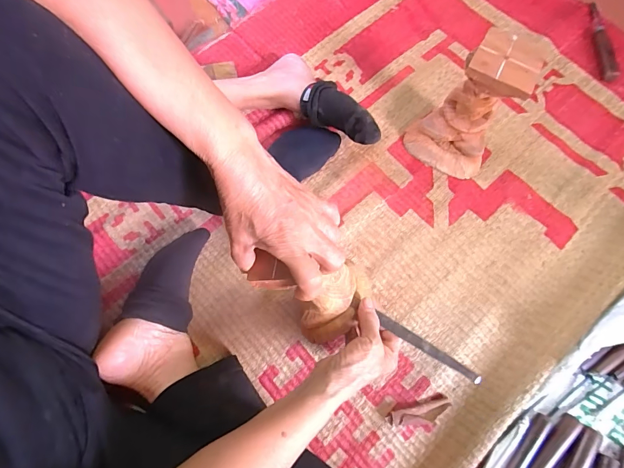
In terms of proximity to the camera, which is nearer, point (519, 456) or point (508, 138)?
point (519, 456)

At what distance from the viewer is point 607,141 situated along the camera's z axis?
1.970ft

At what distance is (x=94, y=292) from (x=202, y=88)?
0.24 m

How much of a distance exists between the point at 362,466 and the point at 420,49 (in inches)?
25.33

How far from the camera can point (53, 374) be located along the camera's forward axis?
0.33 metres

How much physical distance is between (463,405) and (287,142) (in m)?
0.44

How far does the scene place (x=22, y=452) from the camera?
257mm

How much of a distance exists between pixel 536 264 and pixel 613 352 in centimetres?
13.8

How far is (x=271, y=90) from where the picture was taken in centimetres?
55.9

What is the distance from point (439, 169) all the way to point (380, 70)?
201 millimetres

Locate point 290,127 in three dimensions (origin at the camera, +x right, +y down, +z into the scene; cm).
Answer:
(-3.5, -17.0, 60.4)

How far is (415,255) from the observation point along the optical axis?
54.8 cm

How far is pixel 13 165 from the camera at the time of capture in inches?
8.43

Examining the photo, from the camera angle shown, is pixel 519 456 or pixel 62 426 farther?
pixel 519 456

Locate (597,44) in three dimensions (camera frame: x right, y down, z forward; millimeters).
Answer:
(494, -329, 657)

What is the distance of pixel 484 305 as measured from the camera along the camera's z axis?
521 mm

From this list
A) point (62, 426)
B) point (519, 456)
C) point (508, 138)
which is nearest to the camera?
point (62, 426)

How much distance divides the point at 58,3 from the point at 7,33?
0.201 feet

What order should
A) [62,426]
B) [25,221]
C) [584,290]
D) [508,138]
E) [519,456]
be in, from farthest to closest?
[508,138] → [584,290] → [519,456] → [62,426] → [25,221]

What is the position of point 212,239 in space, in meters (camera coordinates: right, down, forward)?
(-0.143, 0.007, 0.549)

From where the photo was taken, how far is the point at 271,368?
496 millimetres

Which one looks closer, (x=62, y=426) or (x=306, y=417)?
(x=62, y=426)

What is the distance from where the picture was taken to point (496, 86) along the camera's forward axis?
0.45 metres
